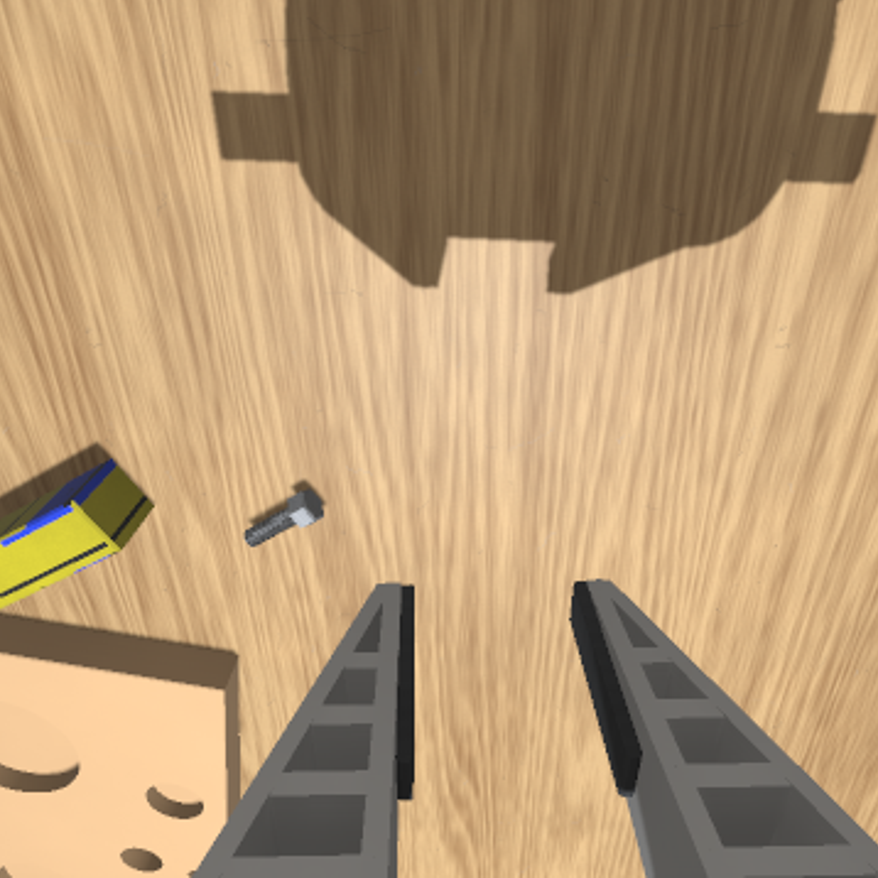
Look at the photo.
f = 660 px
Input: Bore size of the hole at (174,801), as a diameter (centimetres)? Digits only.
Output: 2.2
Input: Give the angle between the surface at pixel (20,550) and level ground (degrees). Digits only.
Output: 0
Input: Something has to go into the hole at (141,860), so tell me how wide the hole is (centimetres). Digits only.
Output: 1.8
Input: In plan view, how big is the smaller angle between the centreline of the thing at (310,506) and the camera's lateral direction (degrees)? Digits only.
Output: 34
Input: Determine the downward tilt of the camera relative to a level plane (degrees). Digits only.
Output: 59
